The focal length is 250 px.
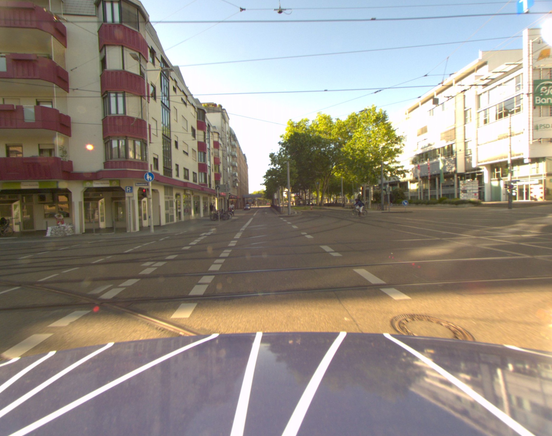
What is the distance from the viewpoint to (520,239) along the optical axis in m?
9.40

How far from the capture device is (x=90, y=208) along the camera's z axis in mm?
18160

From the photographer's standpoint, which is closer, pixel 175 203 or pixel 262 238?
pixel 262 238

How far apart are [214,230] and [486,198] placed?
174 feet

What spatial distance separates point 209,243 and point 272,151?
29030 mm

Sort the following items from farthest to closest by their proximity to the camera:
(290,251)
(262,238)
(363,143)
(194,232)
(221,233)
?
1. (363,143)
2. (194,232)
3. (221,233)
4. (262,238)
5. (290,251)

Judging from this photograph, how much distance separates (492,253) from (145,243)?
12.6 meters

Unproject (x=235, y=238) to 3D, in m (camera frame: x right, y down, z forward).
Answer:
(-2.00, 0.98, 11.78)

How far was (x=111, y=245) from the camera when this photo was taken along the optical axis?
10.9 meters

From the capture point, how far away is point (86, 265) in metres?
7.12

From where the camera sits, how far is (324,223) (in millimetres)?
17229

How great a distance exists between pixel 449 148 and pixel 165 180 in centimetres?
6136

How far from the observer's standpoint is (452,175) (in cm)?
5639

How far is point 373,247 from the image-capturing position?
28.2 feet

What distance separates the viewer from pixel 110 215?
19306mm

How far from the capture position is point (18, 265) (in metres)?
7.41

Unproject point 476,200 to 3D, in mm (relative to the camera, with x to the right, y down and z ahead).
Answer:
(30562, -2790, 40182)

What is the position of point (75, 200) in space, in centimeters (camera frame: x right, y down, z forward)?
(-1266, -108, 1471)

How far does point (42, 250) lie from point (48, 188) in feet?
21.4

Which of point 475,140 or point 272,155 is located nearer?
point 272,155

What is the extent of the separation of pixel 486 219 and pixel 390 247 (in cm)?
1315

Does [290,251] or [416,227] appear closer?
[290,251]

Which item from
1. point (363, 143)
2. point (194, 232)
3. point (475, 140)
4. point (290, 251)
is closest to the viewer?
point (290, 251)
